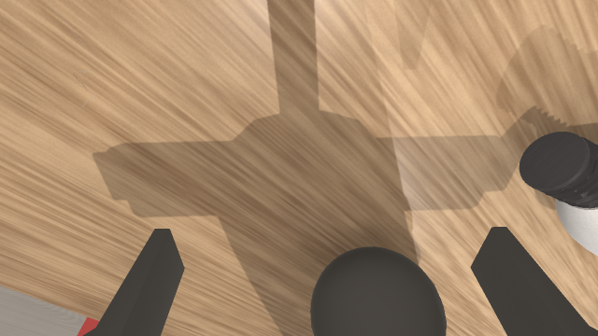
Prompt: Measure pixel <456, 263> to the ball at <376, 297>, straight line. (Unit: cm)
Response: Approx. 9.6 cm

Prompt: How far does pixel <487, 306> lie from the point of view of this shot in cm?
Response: Approx. 23.7 cm

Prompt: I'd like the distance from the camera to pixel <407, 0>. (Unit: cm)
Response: Approx. 11.2 cm

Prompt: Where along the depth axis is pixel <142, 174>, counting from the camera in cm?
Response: Approx. 15.3 cm

